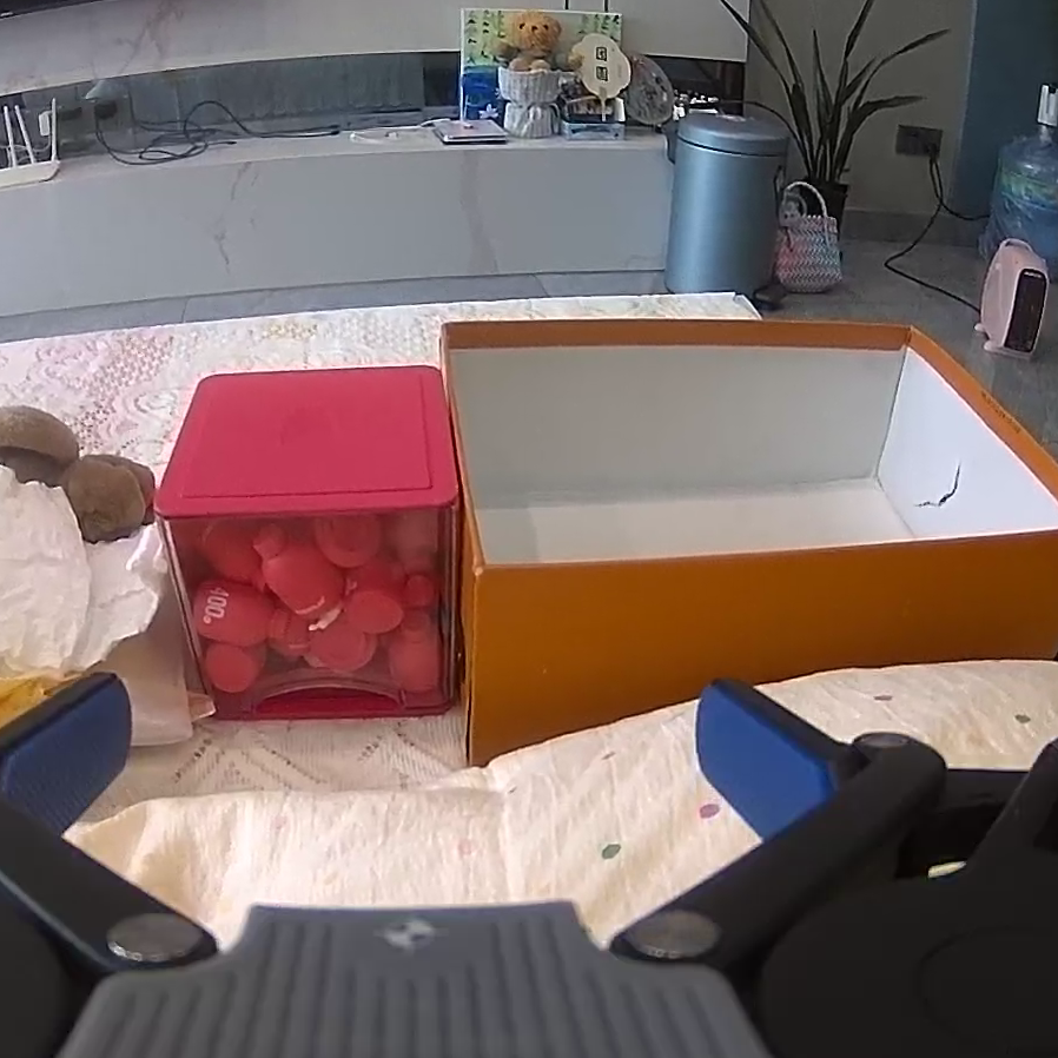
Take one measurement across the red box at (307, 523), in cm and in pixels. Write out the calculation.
Actual size ~ 15.9 cm
Edge pixels: (302, 371), (314, 718)
Size in pixels = sqrt((314 - 302)**2 + (718 - 371)**2) = 347 px
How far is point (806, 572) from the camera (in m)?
0.303
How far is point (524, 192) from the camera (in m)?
1.869
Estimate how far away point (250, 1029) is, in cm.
4.7
